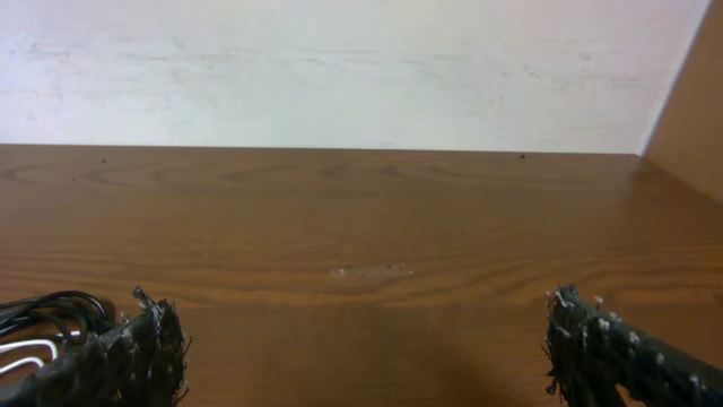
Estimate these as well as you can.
Tell me if pixel (434,265) is nearer to the camera than 27 cm.

No.

Depth reading at pixel (50,46)?

51.2 cm.

Which is the more distant of pixel (560,86) and pixel (412,386)?

Pixel (560,86).

depth from camera for pixel (467,278)

35.9 cm.

